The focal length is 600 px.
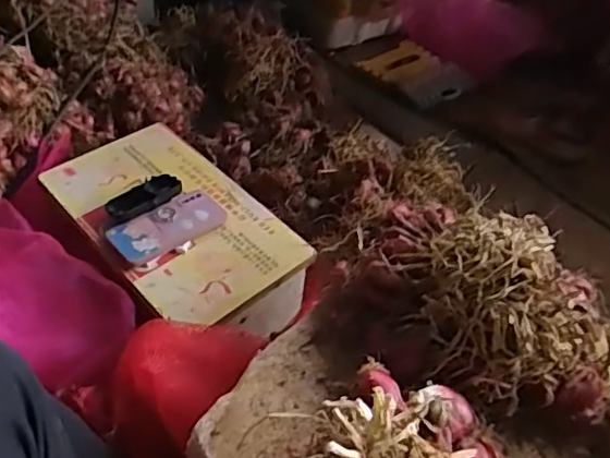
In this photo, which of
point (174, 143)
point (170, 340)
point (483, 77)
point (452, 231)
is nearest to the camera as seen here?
point (452, 231)

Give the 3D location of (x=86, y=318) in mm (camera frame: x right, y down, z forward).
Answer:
(-291, 120, 791)

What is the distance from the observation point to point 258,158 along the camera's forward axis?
1162 mm

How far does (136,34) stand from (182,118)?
0.282 metres

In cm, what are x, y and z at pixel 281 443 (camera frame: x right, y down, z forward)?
(-2.1, 19.2, 54.3)

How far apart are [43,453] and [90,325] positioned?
0.390 metres

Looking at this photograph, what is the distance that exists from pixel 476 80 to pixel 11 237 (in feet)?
4.283

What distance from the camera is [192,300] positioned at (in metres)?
0.804

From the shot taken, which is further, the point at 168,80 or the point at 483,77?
the point at 483,77

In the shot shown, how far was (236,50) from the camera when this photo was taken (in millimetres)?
1371

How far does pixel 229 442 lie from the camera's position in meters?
0.548

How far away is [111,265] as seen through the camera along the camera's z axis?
2.744 feet

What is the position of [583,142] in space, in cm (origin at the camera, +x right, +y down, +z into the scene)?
(69.6, -21.7, 156.5)

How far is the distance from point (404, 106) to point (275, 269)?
2.888 ft

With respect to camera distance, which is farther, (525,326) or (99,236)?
(99,236)

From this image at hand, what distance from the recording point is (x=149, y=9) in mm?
1673

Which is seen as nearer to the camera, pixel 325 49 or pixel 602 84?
pixel 325 49

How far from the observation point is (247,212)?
0.932 meters

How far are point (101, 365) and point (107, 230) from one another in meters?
0.197

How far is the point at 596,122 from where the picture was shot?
1.606 metres

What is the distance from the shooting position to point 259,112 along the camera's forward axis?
51.15 inches

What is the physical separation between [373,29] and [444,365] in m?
1.487

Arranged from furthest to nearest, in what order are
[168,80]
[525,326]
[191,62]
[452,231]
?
[191,62]
[168,80]
[452,231]
[525,326]
